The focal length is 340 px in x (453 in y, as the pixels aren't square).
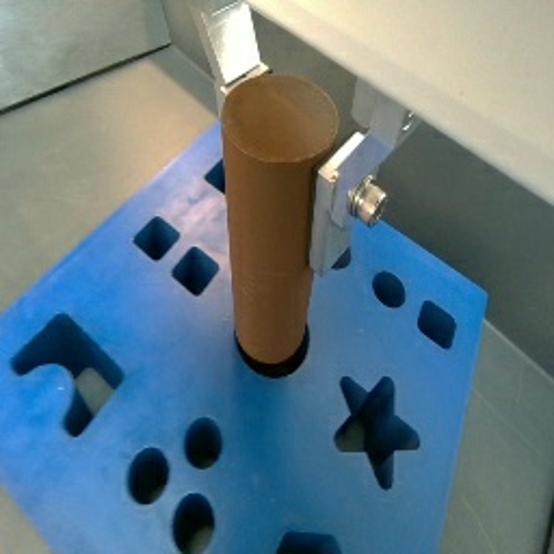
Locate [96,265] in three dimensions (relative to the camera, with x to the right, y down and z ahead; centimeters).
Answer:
(-10.5, -0.5, 20.3)

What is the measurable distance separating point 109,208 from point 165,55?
0.208 metres

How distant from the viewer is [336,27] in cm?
8.1

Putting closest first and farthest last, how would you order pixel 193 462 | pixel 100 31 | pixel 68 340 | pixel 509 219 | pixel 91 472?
pixel 91 472 < pixel 193 462 < pixel 68 340 < pixel 509 219 < pixel 100 31

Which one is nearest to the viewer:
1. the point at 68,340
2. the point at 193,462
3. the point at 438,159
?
the point at 193,462

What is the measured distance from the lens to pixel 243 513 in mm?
150

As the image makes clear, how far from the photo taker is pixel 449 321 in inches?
8.64

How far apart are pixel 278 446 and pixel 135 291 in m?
0.105

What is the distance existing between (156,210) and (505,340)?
0.940ft

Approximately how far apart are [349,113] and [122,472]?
28.4 cm

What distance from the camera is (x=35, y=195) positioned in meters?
0.289

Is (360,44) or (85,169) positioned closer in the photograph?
(360,44)

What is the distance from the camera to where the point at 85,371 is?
8.72 inches

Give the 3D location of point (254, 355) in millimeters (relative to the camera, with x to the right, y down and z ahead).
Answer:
(-8, 31, 175)

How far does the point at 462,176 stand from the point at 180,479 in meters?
0.260

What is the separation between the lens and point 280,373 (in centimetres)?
18.7

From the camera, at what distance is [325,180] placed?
0.341 ft

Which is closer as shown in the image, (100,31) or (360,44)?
(360,44)

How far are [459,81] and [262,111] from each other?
0.204 ft

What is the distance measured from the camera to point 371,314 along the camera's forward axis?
210mm

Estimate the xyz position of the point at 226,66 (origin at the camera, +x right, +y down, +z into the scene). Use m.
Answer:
(-0.017, -0.060, 0.127)

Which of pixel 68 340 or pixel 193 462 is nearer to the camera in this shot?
pixel 193 462

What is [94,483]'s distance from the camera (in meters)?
0.148
